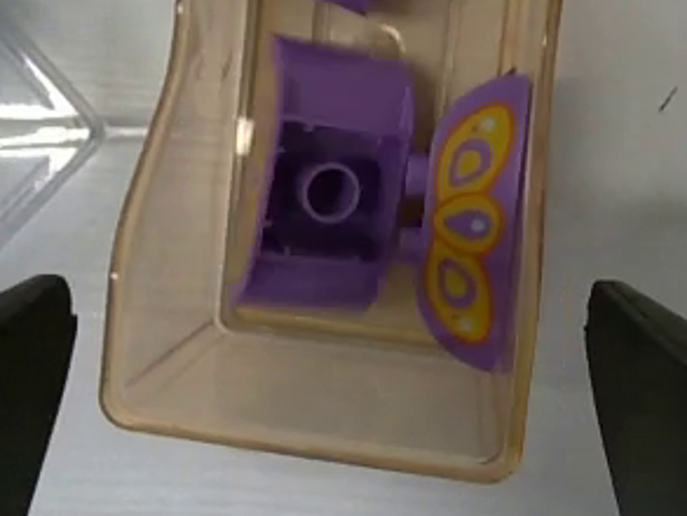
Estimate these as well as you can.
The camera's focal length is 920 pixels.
Of point 305,289 and point 216,172, the one with the larger depth is point 216,172.
In terms of distance to the camera, between point 249,512 and point 418,444 the larger belongs to point 249,512.
Point 305,289 and point 467,498 sit about 76 mm from each other.
Point 592,134 is at a depth of 223 mm.
